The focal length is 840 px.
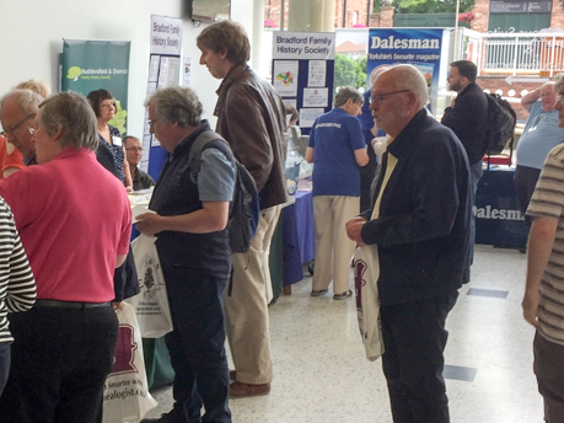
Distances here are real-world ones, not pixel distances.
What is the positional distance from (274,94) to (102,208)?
1.89 meters

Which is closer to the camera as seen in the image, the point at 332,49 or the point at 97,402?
the point at 97,402

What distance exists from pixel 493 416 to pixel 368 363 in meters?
0.81

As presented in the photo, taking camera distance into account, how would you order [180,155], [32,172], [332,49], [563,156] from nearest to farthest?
[32,172], [563,156], [180,155], [332,49]

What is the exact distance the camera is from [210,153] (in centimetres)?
299

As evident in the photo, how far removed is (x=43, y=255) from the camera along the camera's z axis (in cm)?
212

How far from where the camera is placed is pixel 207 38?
3677 millimetres

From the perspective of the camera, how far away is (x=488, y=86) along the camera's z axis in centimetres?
1828

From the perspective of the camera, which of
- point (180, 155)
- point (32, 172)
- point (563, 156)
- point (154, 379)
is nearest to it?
point (32, 172)

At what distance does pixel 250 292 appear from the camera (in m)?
3.82

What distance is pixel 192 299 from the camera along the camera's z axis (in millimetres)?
3150

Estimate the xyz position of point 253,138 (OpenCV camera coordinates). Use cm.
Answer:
(-13, -32, 370)

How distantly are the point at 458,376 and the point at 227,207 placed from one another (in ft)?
6.34

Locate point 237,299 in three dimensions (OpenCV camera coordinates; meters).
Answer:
(-0.20, 0.40, 3.84)

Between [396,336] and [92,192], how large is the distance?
115 cm

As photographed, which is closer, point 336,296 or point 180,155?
point 180,155

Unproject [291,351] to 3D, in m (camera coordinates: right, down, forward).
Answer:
(0.05, 0.77, 4.72)

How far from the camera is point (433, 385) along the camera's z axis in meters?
2.79

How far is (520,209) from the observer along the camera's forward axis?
7792 millimetres

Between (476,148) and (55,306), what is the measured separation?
4602 millimetres

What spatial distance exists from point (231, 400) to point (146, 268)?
0.98 m

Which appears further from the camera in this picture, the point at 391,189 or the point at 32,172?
the point at 391,189

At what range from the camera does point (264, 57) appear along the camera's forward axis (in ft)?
36.7
